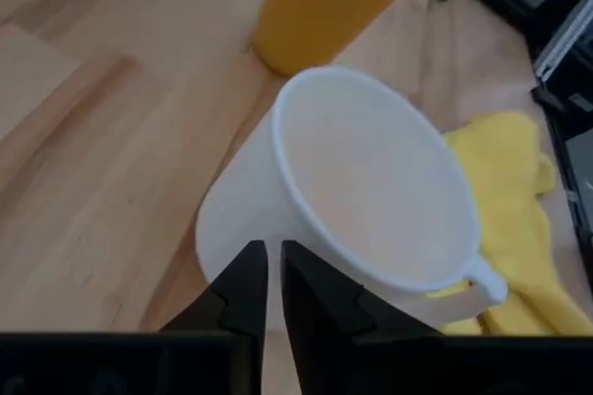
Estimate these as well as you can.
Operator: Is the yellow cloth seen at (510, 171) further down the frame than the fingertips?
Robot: no
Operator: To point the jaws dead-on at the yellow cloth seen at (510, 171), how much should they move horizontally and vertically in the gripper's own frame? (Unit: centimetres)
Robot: right: 19.4 centimetres and down: 2.7 centimetres
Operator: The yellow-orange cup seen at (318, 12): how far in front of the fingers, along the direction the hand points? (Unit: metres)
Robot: 0.163 metres
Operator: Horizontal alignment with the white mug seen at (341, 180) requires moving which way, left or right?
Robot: right
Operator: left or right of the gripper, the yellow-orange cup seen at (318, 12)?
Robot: right
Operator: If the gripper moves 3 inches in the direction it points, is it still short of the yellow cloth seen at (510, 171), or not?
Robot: yes
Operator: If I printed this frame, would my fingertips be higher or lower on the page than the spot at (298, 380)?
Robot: higher
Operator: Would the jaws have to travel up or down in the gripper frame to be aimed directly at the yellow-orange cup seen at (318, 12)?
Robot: up
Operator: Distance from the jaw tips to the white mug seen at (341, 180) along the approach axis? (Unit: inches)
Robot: 2.8 inches
